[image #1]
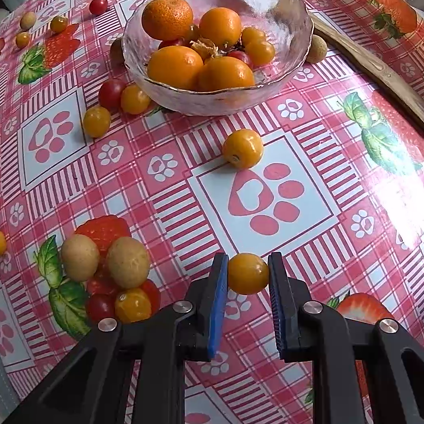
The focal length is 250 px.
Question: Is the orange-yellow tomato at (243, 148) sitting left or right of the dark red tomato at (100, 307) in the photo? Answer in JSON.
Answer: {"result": "right"}

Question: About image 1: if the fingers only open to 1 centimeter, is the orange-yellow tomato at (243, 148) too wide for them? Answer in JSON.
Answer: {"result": true}

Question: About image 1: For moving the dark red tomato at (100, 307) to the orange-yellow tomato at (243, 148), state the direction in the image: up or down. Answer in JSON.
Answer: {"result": "up"}

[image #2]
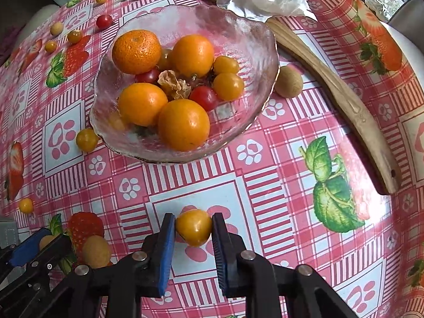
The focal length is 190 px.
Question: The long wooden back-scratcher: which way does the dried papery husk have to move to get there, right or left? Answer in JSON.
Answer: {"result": "right"}

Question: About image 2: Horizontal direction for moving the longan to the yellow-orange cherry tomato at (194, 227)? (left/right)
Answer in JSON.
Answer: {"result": "left"}

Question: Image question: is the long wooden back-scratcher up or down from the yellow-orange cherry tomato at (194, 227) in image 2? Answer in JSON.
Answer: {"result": "up"}

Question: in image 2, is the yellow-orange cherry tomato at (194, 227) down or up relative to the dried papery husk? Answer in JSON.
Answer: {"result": "down"}

